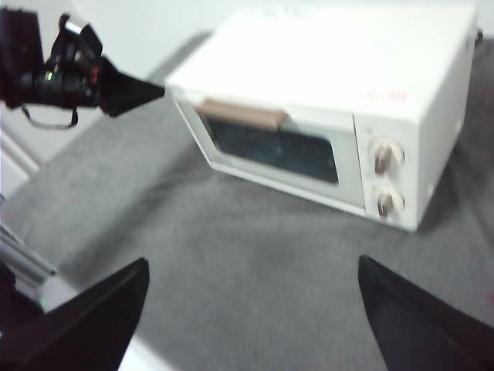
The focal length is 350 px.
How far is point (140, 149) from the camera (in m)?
0.791
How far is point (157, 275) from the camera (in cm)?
54.4
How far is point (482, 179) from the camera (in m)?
0.483
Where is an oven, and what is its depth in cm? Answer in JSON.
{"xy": [347, 77], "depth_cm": 39.0}
